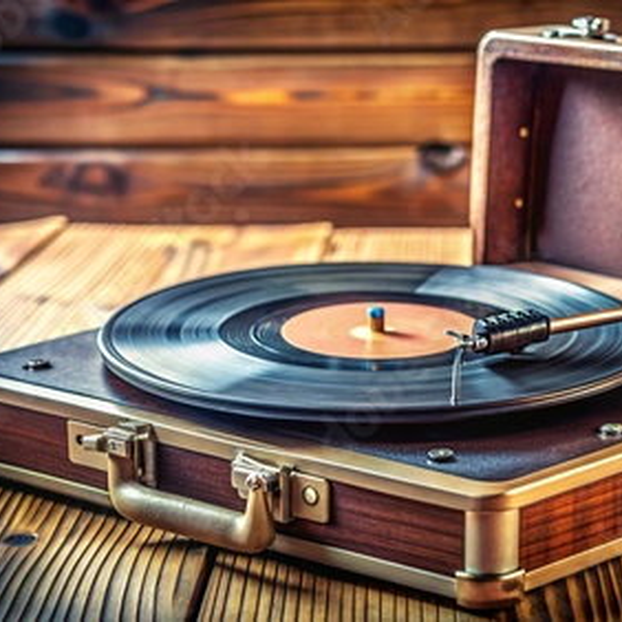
1. The case clasp seen at <583, 29> — depth? Tell me briefly.
5.0 ft or so.
2. The brass corner protector seen at <490, 590> — depth? Tell me briefly.
3.9 ft or so.
3. The vinyl record seen at <360, 345> — depth? Tell me briefly.
4.4 ft or so.
4. The spot at <583, 159> — depth? Tell me briefly.
5.3 ft or so.
5. The spot at <36, 301> — depth? Tell me briefly.
5.6 ft or so.
6. The spot at <578, 126> — depth? Tell me briefly.
5.3 ft or so.
